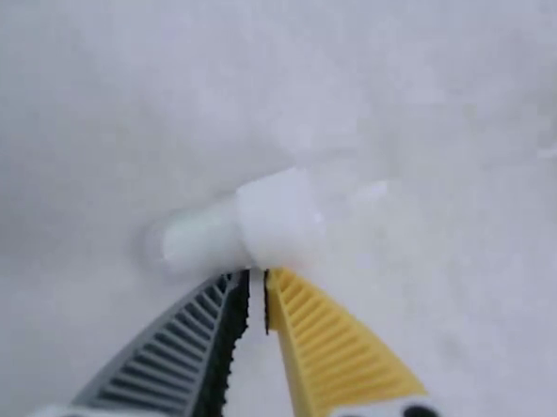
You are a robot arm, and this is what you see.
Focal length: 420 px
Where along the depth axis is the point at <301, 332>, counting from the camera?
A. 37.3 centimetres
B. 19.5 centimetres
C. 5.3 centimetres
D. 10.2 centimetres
D. 10.2 centimetres

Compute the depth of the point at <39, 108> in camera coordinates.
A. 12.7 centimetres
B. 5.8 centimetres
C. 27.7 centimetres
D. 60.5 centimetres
A. 12.7 centimetres

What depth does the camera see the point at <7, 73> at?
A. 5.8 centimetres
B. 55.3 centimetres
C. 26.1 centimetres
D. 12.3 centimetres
D. 12.3 centimetres

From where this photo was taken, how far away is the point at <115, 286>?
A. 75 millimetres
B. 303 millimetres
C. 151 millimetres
C. 151 millimetres

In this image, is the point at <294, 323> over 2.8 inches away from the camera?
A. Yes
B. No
A. Yes

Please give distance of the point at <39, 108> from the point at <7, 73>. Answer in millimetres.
12 millimetres

